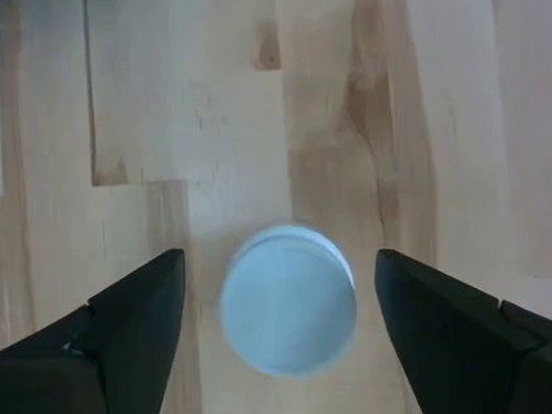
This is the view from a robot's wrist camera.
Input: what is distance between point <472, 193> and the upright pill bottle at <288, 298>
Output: 10.7 cm
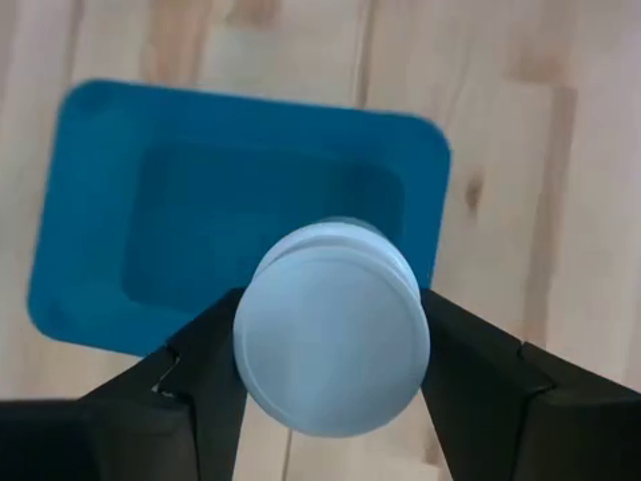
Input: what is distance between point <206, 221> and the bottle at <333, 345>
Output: 19.7 cm
